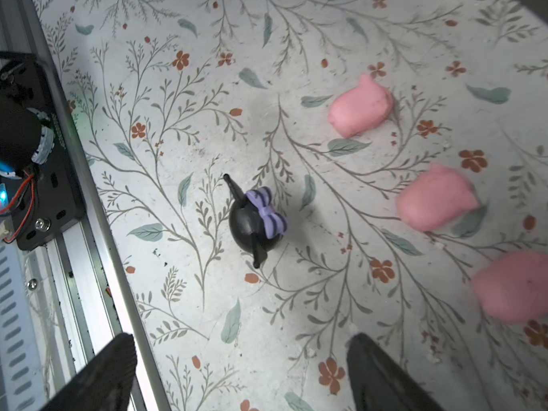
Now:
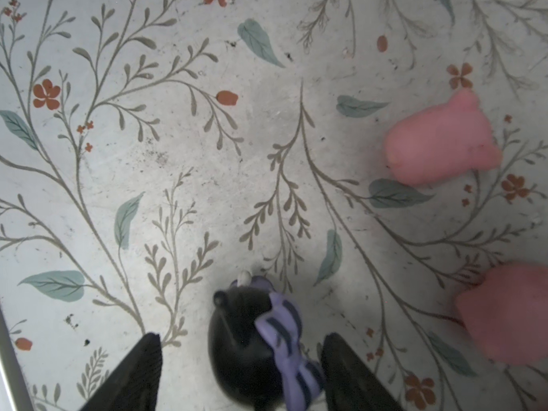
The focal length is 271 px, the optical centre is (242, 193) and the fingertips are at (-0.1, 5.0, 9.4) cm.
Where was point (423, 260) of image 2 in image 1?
[370, 183]
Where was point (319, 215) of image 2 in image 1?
[298, 167]
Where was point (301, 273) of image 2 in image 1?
[291, 204]
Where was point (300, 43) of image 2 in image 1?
[275, 74]
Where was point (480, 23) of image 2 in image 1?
[385, 38]
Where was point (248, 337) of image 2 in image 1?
[245, 205]
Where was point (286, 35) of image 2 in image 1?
[266, 71]
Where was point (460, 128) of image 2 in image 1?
[365, 95]
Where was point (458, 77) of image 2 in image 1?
[376, 71]
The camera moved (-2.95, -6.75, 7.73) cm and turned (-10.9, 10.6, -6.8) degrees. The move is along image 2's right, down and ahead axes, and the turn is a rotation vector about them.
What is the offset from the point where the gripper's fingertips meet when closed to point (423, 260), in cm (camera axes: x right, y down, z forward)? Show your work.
Same point in image 1: (370, 183)
Lens distortion: small
With the camera's turn undone = (370, 183) rotated by (10.9, -10.6, 6.8) degrees = (318, 145)
Disparity in y = 145 − 260 = -115 px
Pixels from centre = 145 − 193 = -48 px
Depth = (focal length × move down − pixels from centre × move ahead) / disparity = (271 × (-6.75) − (-48) × 7.73) / (-115) = (-1829.25 − (-371.04)) / (-115) = -1458.21 / (-115) = 12.7 cm
Right of the camera ≈ 8.5 cm
Down from the camera ≈ 2.9 cm
From the fingertips = (right, down, depth) − fingertips = (8.5, 2.9, 12.7) − (-0.1, 5.0, 9.4) = (8.6, -2.1, 3.3) cm
Between the fingers? no
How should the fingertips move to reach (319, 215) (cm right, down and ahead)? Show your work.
Same point in image 1: (298, 167)
Lens distortion: small
With the camera's turn undone = (298, 167) rotated by (10.9, -10.6, 6.8) degrees = (254, 119)
Disparity in y = 119 − 215 = -96 px
Pixels from centre = 119 − 193 = -74 px
Depth = (focal length × move down − pixels from centre × move ahead) / disparity = (271 × (-6.75) − (-74) × 7.73) / (-96) = (-1829.25 − (-572.02)) / (-96) = -1257.23 / (-96) = 13.1 cm
Right of the camera = (x − centre x) × depth / focal length = (319 − 242) × 13.1 / 271 = 3.7 cm
Down from the camera = (y − centre y) × depth / focal length = (215 − 193) × 13.1 / 271 = 1.1 cm
From the fingertips = (right, down, depth) − fingertips = (3.7, 1.1, 13.1) − (-0.1, 5.0, 9.4) = (3.8, -3.9, 3.7) cm
Between the fingers? no
